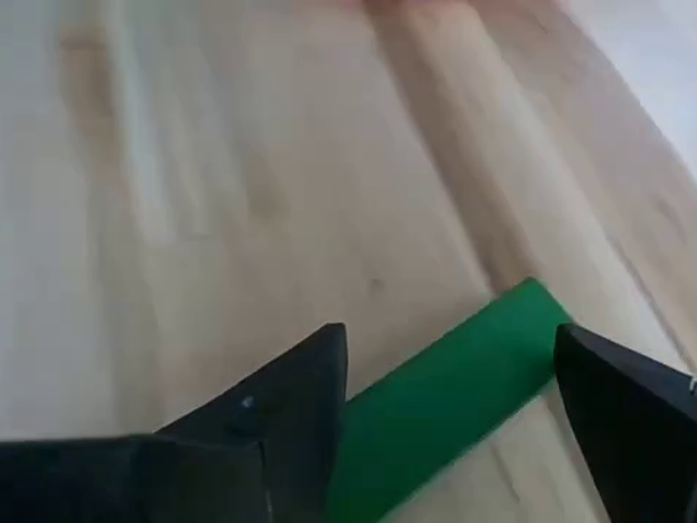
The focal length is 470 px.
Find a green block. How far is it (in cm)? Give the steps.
Position in the image: (418, 419)
Opposite edges: (404, 363), (470, 446)
Span in the image = √((470 − 404)² + (446 − 363)²) = 106 px
Actual span ≈ 2.4 cm
Distance = focal length × actual span / span in the image = 470 × 2.4 / 106 = 10.6 cm
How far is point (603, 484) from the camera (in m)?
0.09
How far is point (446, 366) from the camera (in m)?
0.11
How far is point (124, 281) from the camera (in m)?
0.12
